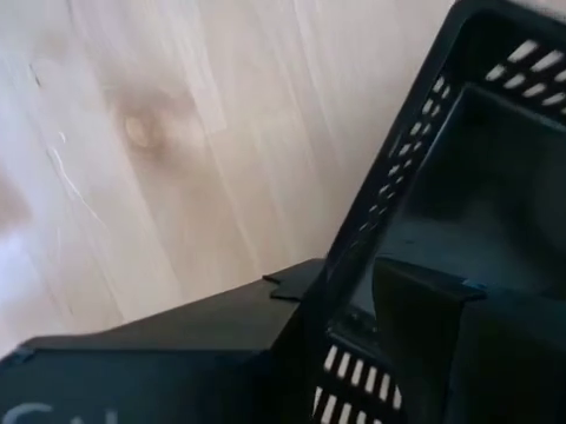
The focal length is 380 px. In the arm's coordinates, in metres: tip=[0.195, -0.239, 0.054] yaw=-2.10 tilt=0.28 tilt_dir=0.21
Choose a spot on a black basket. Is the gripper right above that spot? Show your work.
Black basket: at (545, 201)
Going straight down, the gripper lands at: (359, 244)
Offset right in the image ≈ 0.071 m
Offset up in the image ≈ 0.019 m
Image right, in the arm's axes = (cos(yaw), sin(yaw)) = (cos(-2.10), sin(-2.10)) = (-0.505, -0.863)
Image up, in the arm's axes = (-sin(yaw), cos(yaw)) = (0.863, -0.505)
Move = offset right * image right + offset up * image up = 0.071 * (-0.505, -0.863) + 0.019 * (0.863, -0.505) = (-0.019, -0.071) m
Target = tip + move = (0.195, -0.239) + (-0.019, -0.071) = (0.176, -0.310) m
Length of the move = sqrt((-0.019)^2 + (-0.071)^2) = 0.073 m
Lined up (within 0.02 m)? 0.073 >= 0.02, so no
